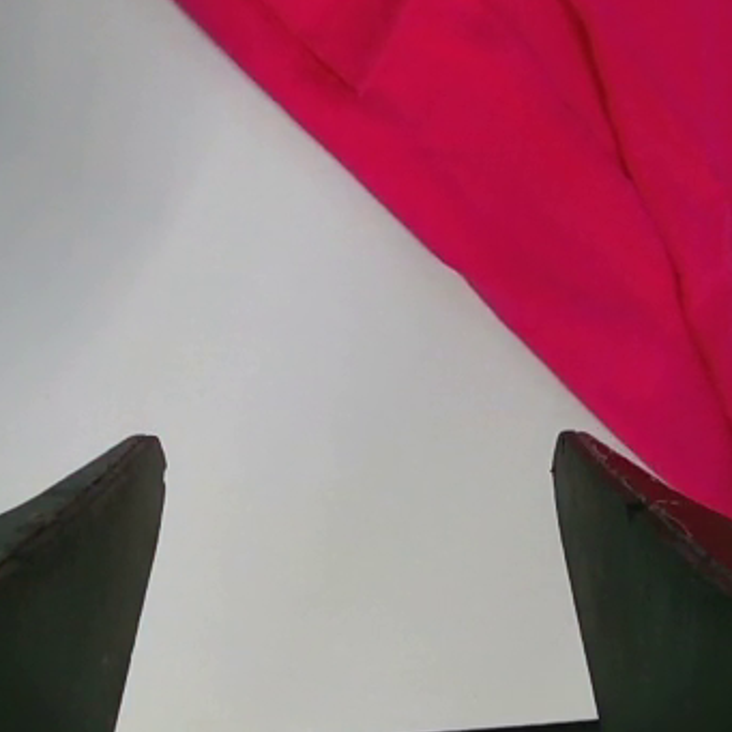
### Compute the distance between the fingertips and the cloth at 533,24. Use mm. Roughly is fine. Number only.
227

